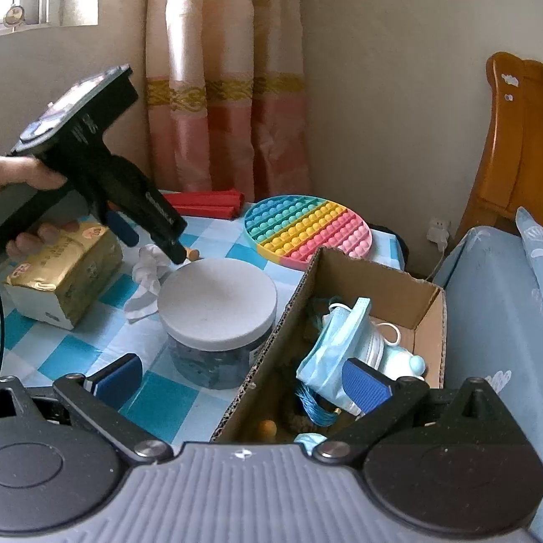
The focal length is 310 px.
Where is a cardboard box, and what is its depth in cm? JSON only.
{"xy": [408, 302], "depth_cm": 28.3}
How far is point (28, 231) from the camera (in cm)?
17.6
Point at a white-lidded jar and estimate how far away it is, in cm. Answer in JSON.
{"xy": [217, 306], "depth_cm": 23.6}
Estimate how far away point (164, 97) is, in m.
0.56
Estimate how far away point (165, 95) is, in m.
0.56
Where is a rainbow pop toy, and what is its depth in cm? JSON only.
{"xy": [285, 229], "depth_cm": 43.5}
